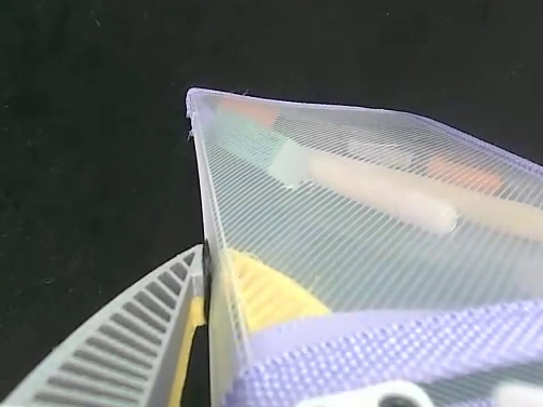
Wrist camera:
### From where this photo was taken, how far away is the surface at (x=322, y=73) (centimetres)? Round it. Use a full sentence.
Along the camera's viewing axis, the surface at (x=322, y=73) is 32 centimetres out.

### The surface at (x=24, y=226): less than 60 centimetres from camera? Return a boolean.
true

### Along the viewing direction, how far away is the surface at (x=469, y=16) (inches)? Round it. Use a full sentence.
The range from the camera to the surface at (x=469, y=16) is 14 inches.

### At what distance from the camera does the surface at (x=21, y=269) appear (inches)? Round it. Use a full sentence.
From the lens, the surface at (x=21, y=269) is about 11 inches away.

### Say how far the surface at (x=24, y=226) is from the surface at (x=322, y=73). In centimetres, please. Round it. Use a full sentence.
Measured point to point, the surface at (x=24, y=226) and the surface at (x=322, y=73) are 20 centimetres apart.

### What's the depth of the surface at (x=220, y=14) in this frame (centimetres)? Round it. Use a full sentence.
The camera sees the surface at (x=220, y=14) at a depth of 30 centimetres.

